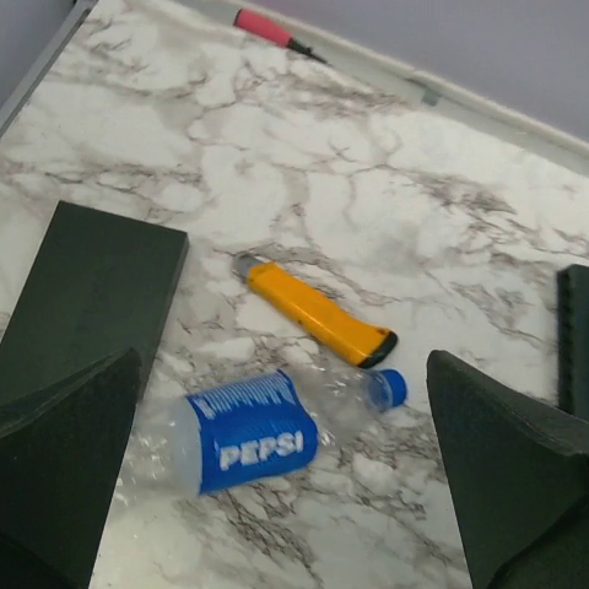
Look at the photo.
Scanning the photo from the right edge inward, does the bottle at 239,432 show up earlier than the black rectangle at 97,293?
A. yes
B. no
A
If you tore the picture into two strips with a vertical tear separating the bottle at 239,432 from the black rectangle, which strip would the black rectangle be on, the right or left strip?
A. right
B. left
B
